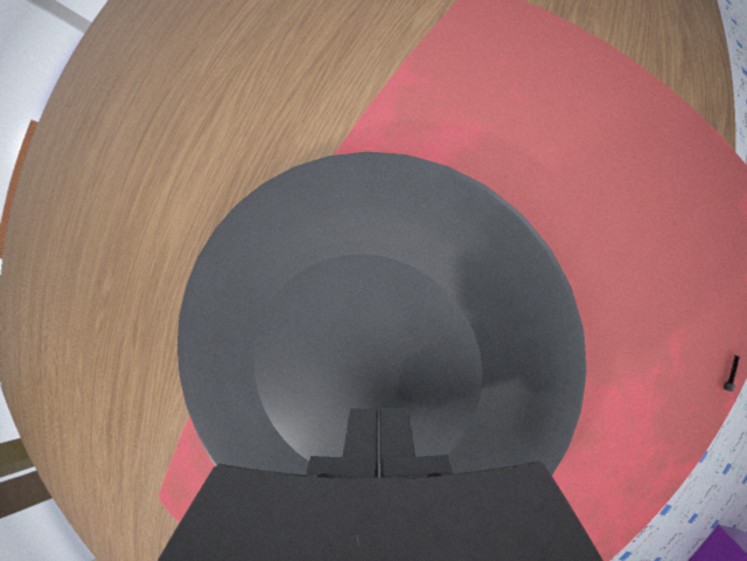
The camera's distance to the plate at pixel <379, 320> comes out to 16.1 cm.
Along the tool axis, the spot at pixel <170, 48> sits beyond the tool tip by 13.5 cm.
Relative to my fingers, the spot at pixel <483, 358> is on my right.
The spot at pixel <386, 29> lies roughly 23.8 cm from the fingertips.
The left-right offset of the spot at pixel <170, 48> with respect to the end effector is 21.6 cm left.
